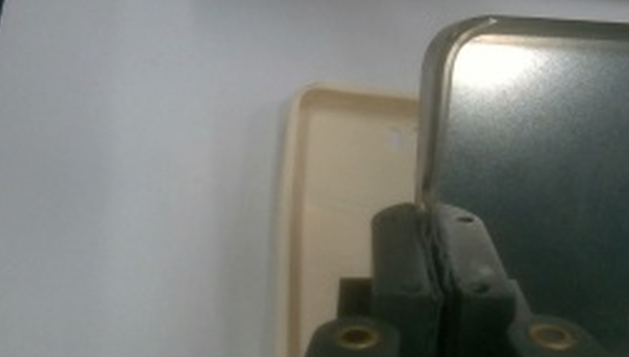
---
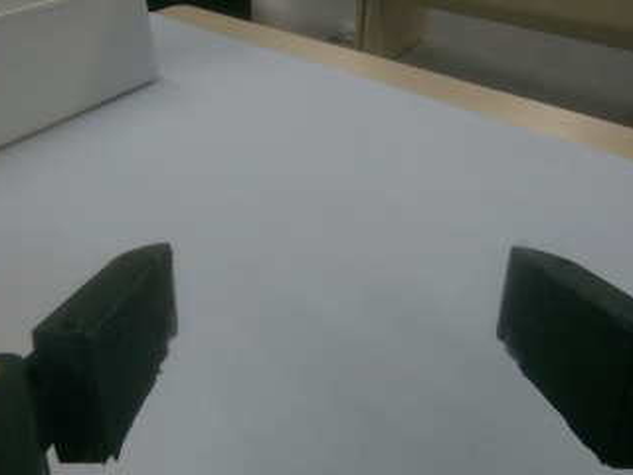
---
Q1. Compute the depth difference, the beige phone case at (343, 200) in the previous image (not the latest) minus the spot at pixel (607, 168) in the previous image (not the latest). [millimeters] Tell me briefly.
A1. 93 mm, approximately.

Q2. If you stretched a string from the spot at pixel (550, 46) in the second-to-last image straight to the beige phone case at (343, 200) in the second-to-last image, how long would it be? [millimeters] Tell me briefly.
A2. approx 116 mm

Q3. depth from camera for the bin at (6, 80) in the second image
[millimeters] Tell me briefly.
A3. About 321 mm.

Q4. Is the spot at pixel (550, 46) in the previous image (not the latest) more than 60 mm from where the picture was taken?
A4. yep

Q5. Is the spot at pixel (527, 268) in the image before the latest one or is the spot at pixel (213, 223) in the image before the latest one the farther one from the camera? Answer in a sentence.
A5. The spot at pixel (213, 223) in the image before the latest one lies farther out.

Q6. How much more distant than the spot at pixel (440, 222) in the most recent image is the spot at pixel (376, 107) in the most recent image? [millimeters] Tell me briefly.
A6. Roughly 105 mm farther from the camera.

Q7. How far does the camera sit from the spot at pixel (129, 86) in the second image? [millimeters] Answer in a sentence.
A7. It's 402 mm away.

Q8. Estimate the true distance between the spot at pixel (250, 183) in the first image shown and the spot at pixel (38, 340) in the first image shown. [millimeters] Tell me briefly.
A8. Close to 89 mm.

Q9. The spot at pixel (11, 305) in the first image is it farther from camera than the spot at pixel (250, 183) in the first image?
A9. nope

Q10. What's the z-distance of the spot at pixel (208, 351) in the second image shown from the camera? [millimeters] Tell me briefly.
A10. 215 mm or so.

